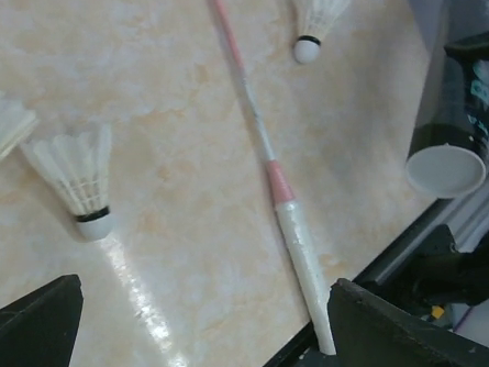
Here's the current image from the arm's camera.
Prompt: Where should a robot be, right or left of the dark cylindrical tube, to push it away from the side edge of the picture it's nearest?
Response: right

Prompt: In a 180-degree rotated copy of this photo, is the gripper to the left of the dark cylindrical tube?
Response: no

